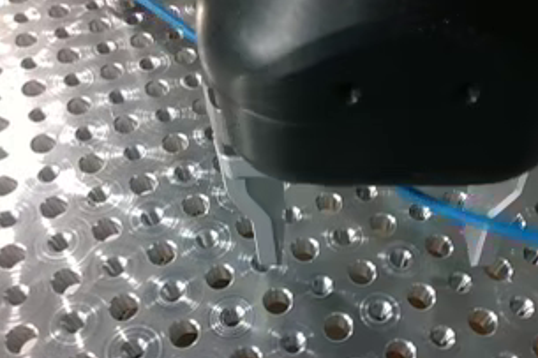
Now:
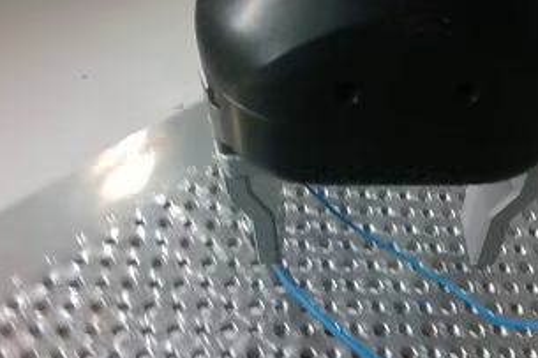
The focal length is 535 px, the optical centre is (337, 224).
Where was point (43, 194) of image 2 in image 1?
out of view
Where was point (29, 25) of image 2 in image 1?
out of view
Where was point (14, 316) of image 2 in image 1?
out of view
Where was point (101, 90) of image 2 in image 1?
out of view
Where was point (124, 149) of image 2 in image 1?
out of view
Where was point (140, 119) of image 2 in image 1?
out of view
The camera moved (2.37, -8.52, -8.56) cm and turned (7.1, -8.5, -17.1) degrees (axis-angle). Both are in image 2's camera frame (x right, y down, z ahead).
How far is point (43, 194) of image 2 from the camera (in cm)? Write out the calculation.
In image 1: out of view, so can't triangulate
Estimated depth ≈ 33.3 cm
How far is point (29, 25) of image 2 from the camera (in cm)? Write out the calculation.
In image 1: out of view, so can't triangulate
Estimated depth ≈ 43.0 cm
